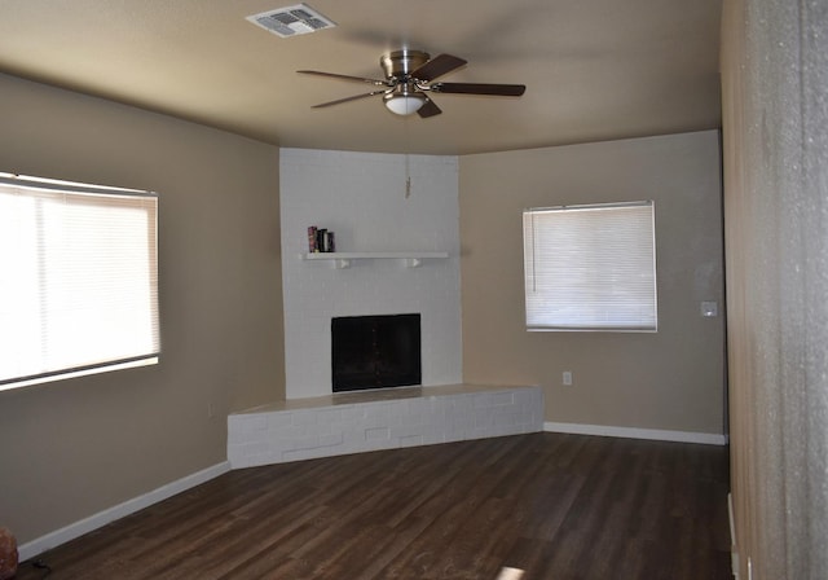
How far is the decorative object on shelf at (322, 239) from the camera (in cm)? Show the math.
Opposite edges: (307, 238), (334, 238)
Physical span: about 25.0 cm
Span in the image = 334 - 307 = 27 px
Focal length: about 630 px
Distance = focal length * physical span / span in the image = 630 * 25.0 / 27 = 583.3 cm
